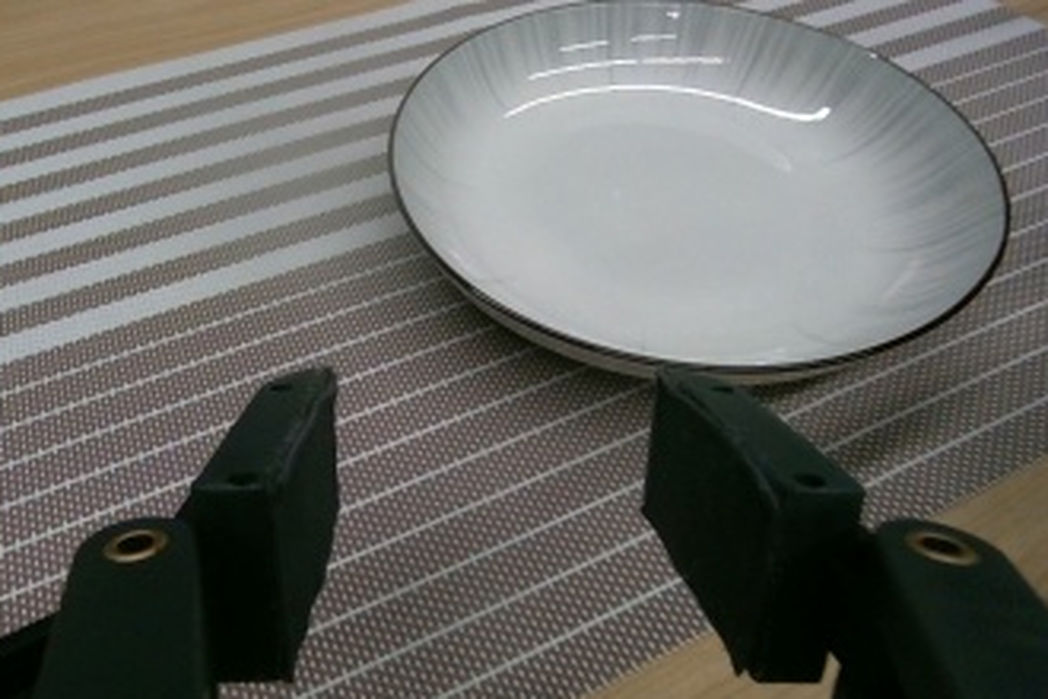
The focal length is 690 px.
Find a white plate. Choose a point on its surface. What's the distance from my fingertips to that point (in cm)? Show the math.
Where the fingertips would meet: at (494, 423), depth ≈ 11.2 cm
White plate: at (697, 192), depth ≈ 23.6 cm
Forward = object depth − fingertip depth = 23.6 − 11.2 = 12.4 cm
Right of the fingertips ≈ 8.2 cm
Down from the fingertips ≈ -7.2 cm
Distance = √(forward² + right² + down²) = √(12.4² + 8.2² + (-7.2)²) = 16.5 cm
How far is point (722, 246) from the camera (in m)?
0.221
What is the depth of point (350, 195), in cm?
24.9
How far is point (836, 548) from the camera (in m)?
0.070
